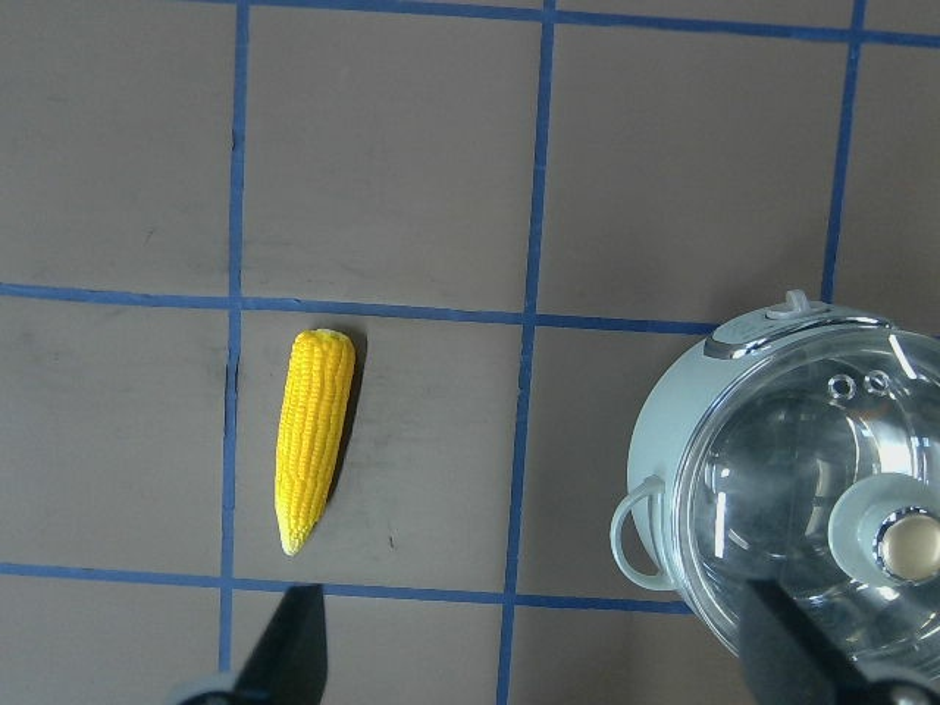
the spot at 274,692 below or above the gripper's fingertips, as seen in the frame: below
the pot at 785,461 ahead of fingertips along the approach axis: 31.0 cm
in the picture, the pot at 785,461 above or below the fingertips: above
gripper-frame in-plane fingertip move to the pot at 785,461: 20.5 cm right / 5.1 cm down
